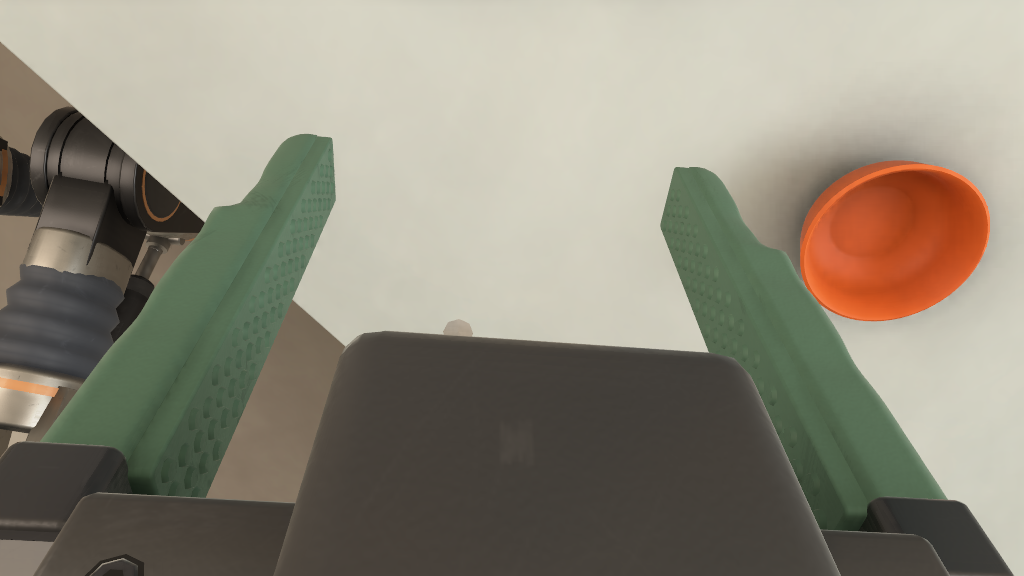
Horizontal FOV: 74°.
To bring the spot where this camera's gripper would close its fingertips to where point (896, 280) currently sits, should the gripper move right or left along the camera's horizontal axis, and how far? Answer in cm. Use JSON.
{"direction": "right", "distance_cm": 19.2}

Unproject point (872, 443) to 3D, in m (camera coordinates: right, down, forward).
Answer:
(0.048, 0.021, 0.091)

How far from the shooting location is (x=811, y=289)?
12.66 inches

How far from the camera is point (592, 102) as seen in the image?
0.317m

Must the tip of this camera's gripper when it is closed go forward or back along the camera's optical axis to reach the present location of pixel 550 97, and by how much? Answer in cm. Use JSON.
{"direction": "forward", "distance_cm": 15.1}

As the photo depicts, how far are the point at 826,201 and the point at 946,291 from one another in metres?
0.077

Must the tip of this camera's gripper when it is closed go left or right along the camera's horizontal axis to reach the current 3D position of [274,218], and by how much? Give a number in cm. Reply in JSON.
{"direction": "left", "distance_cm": 4.2}

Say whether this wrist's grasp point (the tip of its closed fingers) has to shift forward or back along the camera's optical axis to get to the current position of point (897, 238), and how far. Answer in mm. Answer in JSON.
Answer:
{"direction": "forward", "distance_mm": 167}

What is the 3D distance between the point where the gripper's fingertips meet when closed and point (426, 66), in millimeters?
171

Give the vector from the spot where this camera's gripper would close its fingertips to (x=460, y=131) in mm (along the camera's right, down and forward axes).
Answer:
(-23, -50, 163)

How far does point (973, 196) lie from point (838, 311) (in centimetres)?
7.4

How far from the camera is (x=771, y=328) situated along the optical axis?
0.368 feet

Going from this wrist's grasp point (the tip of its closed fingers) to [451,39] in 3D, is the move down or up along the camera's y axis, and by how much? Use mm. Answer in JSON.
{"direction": "up", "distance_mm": 86}

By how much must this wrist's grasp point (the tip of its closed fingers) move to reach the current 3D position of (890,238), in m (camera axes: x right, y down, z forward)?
(0.188, 0.001, 0.167)

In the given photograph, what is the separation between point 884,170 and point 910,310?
3.01 inches

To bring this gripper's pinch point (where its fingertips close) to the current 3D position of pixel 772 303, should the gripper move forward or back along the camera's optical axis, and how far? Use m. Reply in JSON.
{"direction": "back", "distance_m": 0.050}

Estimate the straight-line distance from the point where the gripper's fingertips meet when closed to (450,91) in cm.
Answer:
16.9

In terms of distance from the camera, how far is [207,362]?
3.65 inches

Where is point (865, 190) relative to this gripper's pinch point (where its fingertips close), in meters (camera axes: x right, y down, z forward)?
(0.169, -0.020, 0.156)

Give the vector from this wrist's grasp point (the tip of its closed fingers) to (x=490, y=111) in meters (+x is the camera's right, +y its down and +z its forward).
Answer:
(-0.008, -0.058, 0.157)
